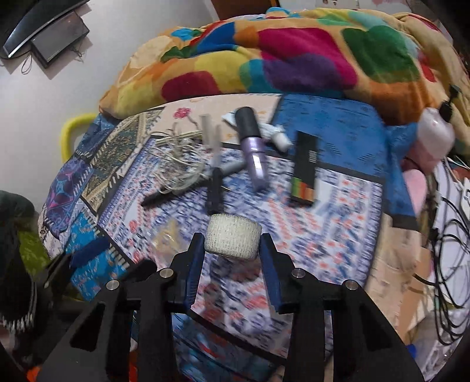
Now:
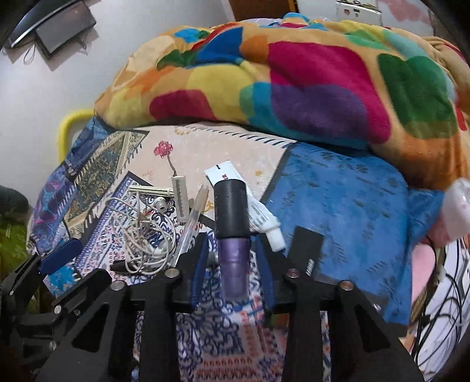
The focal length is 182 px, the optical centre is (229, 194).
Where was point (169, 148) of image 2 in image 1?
[188, 111]
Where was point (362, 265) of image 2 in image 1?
[354, 156]
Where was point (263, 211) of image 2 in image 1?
[270, 127]
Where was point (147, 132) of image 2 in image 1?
[163, 107]
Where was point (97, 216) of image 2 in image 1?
[122, 175]
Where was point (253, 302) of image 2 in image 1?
[276, 189]
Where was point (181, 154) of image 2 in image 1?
[198, 113]
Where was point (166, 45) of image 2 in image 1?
[166, 43]
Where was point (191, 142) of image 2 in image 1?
[206, 104]
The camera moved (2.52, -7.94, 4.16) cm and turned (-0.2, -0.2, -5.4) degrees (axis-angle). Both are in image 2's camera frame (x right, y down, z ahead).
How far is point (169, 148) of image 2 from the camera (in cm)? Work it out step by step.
Match in image 1: (188, 111)
Lens distortion: too large to triangulate
Depth ≈ 22.5 cm
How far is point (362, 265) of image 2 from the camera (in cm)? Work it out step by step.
Match in image 1: (354, 156)
Lens distortion: too large to triangulate
Depth ≈ 10.1 cm
